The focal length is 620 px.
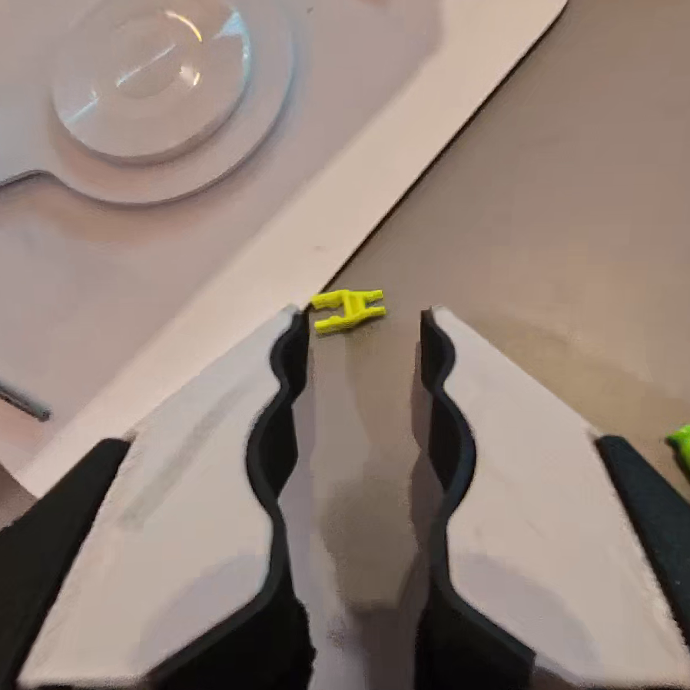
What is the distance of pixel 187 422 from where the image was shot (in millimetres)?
98

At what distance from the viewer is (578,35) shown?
7.11 inches

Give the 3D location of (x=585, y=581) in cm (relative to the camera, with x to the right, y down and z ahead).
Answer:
(2.8, 2.8, 7.0)

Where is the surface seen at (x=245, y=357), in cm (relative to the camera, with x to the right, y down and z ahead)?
(-1.8, 0.3, 11.4)

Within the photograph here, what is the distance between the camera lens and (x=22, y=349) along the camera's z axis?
0.183 m

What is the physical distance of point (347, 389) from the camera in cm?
16.6

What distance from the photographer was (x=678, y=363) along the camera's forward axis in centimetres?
15.2

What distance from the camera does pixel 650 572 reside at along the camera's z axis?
70 millimetres

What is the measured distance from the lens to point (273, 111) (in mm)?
184

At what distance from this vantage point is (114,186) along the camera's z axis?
186 millimetres

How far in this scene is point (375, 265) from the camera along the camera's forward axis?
0.174 m
